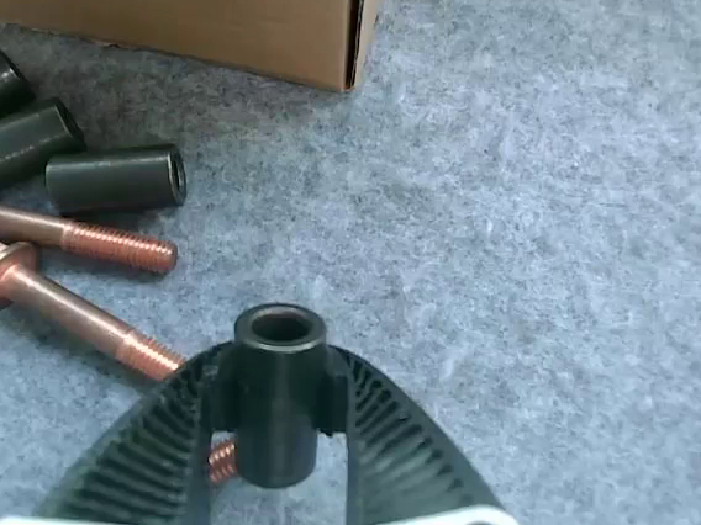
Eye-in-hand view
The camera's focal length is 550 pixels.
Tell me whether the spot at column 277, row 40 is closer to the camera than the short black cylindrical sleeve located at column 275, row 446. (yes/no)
No.
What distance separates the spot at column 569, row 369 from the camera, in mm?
Approximately 150 millimeters.
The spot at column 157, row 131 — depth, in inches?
Approximately 6.9 inches.
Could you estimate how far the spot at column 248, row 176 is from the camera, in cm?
Approximately 16.9 centimeters.
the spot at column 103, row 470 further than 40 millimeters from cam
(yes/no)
Yes.
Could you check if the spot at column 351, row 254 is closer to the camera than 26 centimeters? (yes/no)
Yes.
